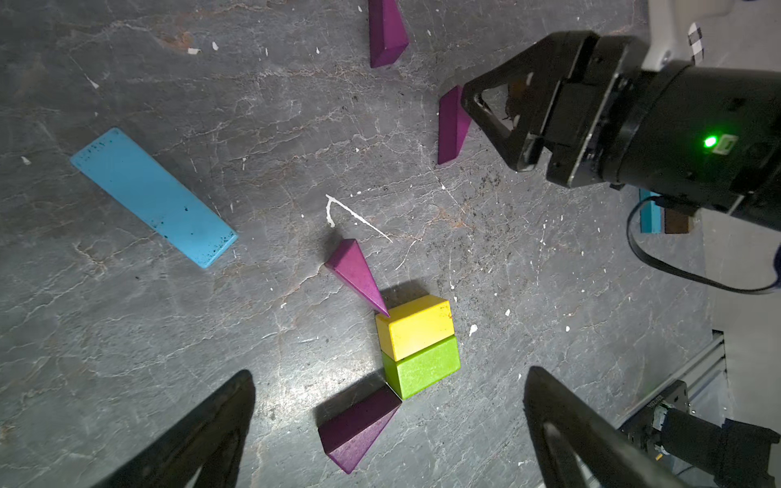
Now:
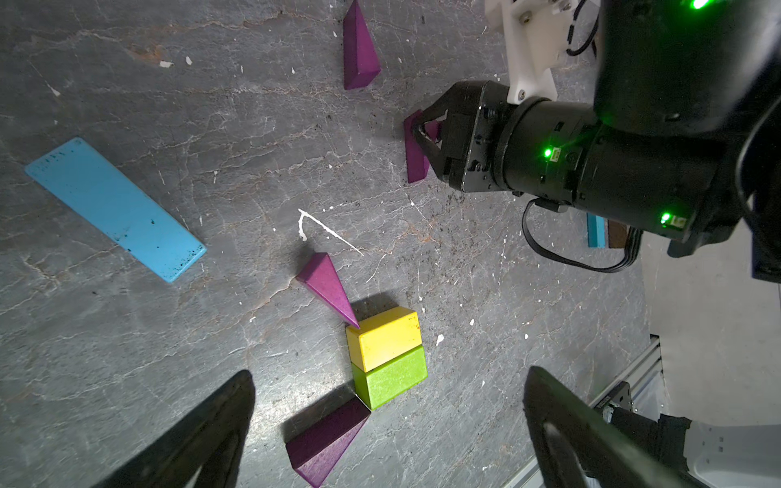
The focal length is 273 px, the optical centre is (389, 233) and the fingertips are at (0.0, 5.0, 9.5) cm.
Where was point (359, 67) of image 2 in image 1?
[386, 43]
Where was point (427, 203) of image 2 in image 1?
[459, 187]
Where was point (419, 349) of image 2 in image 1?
[451, 339]
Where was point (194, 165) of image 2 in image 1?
[223, 152]
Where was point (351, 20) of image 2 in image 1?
out of view
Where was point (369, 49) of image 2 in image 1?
[396, 22]
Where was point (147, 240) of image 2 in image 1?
[182, 227]
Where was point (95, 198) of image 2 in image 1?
[133, 186]
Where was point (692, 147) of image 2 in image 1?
out of view
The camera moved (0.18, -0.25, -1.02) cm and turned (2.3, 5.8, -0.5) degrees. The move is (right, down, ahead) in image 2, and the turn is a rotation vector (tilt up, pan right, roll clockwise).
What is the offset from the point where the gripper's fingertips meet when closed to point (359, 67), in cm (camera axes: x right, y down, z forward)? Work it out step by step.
In image 1: (386, 43)
Lens distortion: small
Without the rotation = (386, 43) rotated by (-2.3, -5.8, 0.5) degrees = (360, 58)
Shift in y = 58 - 67 = -9 px, too small to triangulate
Depth ≈ 23.0 cm
Right of the camera ≈ -2.5 cm
Down from the camera ≈ -13.1 cm
Offset = (right, down, depth) - fingertips = (-2.5, -13.1, 23.0) - (0.0, 5.0, 9.5) = (-2.5, -18.1, 13.5) cm
Would closing now pinch that exact spot? no
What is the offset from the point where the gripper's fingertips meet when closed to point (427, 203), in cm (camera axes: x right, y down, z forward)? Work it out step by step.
In image 1: (459, 187)
Lens distortion: small
Without the rotation = (459, 187) rotated by (-2.3, -5.8, 0.5) degrees = (430, 200)
Shift in x = 430 - 427 = 3 px, too small to triangulate
Depth ≈ 29.7 cm
Right of the camera ≈ 4.1 cm
Down from the camera ≈ -3.0 cm
Offset = (right, down, depth) - fingertips = (4.1, -3.0, 29.7) - (0.0, 5.0, 9.5) = (4.1, -8.0, 20.2) cm
Would closing now pinch that exact spot? no
